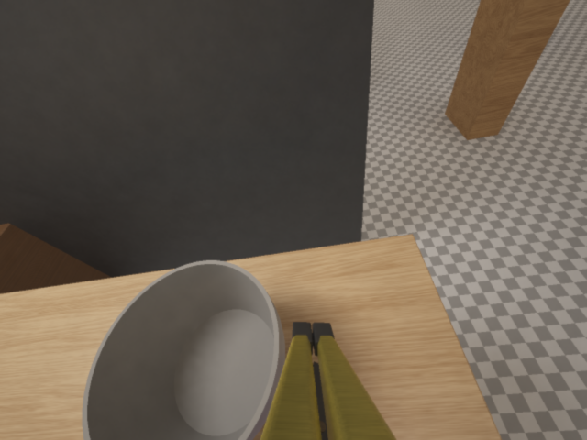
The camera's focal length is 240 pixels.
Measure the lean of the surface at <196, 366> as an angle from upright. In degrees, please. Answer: 90
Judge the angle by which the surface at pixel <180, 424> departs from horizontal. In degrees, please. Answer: 67
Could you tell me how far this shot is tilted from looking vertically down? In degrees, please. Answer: 39
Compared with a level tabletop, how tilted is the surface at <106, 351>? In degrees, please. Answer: 87
